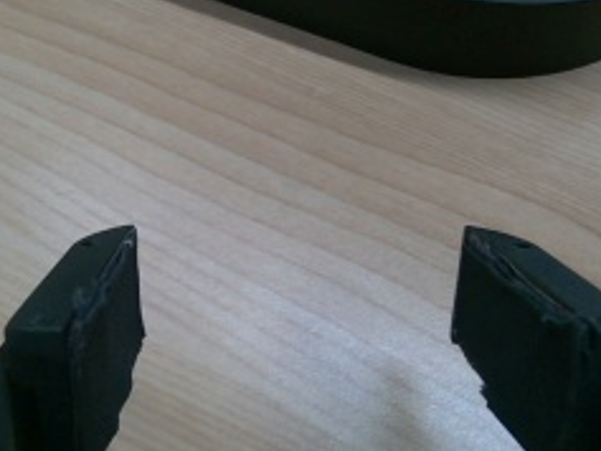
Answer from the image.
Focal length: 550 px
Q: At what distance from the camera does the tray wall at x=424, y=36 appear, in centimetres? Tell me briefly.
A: Approximately 17.6 centimetres.
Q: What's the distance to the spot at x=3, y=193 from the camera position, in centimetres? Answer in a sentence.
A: It's 16.5 centimetres away.
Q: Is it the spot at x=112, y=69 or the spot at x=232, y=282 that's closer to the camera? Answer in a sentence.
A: The closer one is the spot at x=232, y=282.
